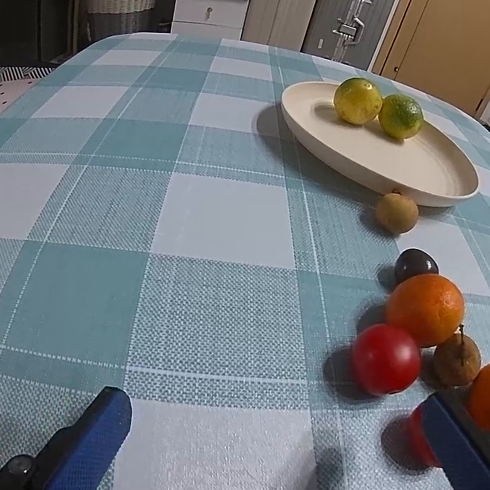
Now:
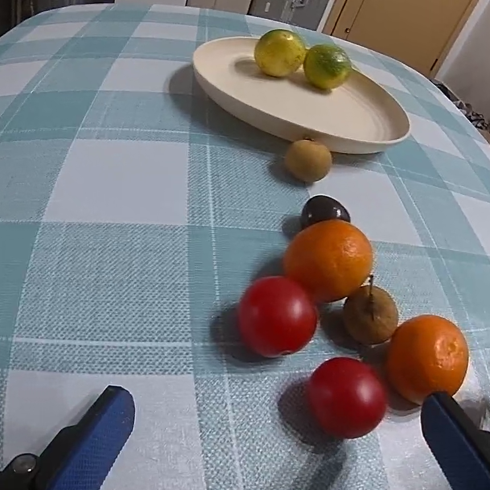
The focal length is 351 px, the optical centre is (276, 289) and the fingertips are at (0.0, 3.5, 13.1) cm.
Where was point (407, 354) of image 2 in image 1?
[489, 395]
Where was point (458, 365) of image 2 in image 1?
out of view
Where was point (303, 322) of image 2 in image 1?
[411, 366]
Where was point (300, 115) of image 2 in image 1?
[384, 167]
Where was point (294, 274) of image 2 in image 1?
[401, 322]
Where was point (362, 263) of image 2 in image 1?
[457, 315]
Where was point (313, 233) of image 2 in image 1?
[415, 285]
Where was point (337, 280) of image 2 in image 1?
[438, 329]
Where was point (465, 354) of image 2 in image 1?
out of view
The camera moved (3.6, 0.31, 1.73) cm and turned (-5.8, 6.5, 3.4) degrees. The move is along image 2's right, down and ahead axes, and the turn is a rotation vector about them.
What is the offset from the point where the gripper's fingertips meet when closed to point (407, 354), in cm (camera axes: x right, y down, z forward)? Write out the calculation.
Same point in image 1: (489, 395)
Lens distortion: too large to triangulate
Depth ≈ 15.3 cm
Right of the camera ≈ 6.1 cm
Down from the camera ≈ 3.0 cm
Offset = (right, down, depth) - fingertips = (6.1, 3.0, 15.3) - (0.0, 3.5, 13.1) = (6.1, -0.5, 2.2) cm
Would closing now pinch that exact spot? no
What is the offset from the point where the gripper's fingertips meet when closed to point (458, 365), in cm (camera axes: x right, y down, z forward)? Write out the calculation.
Same point in image 1: out of view, so can't triangulate
Depth ≈ 14.8 cm
Right of the camera ≈ 8.7 cm
Down from the camera ≈ 3.6 cm
Offset = (right, down, depth) - fingertips = (8.7, 3.6, 14.8) - (0.0, 3.5, 13.1) = (8.7, 0.1, 1.7) cm
Would closing now pinch that exact spot? no
